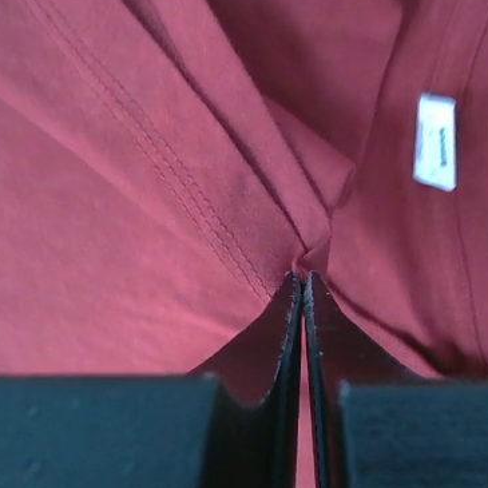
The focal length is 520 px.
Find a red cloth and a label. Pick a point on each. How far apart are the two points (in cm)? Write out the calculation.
Red cloth: at (151, 99), depth ≈ 16.4 cm
Label: at (435, 170), depth ≈ 15.9 cm
Difference in the image plane ≈ 9.1 cm
Depth difference = 16.4 - 15.9 = 0.5 cm
Total distance = sqrt(difference in the image plane^2 + depth difference^2) = sqrt(9.1^2 + 0.5^2) = 9.1 cm
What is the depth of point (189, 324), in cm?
23.0
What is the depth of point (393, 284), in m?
0.19
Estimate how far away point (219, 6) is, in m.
0.17
